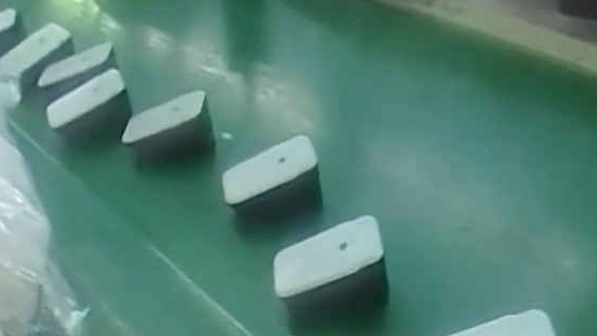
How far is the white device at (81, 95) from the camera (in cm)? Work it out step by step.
Edges: (47, 120), (122, 77)
Real span: about 7.2 cm
Span in pixels = sqrt((122 - 47)^2 + (120 - 77)^2) = 86 px
Focal length: about 790 px
Depth = focal length * real span / span in pixels = 790 * 7.2 / 86 = 66.1 cm
